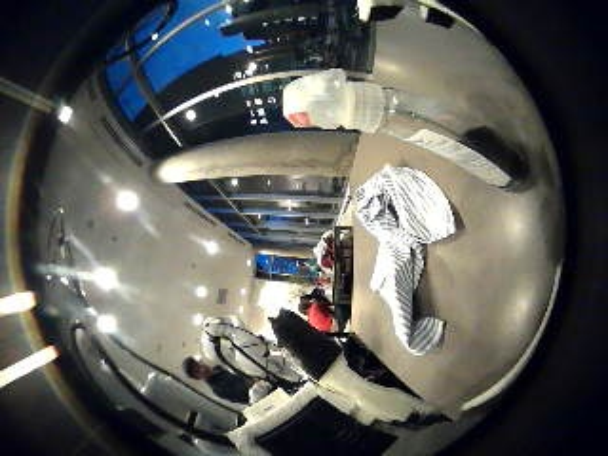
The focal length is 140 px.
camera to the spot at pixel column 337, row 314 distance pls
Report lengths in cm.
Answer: approx. 189.9 centimetres
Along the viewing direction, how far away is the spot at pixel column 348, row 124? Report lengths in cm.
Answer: approx. 7.7 centimetres
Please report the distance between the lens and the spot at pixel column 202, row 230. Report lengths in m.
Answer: approx. 3.717 metres
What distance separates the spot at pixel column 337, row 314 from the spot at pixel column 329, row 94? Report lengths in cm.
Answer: approx. 236.5 centimetres
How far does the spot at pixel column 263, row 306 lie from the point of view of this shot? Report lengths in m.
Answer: approx. 5.878 metres
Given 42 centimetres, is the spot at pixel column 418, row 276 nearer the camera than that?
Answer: yes
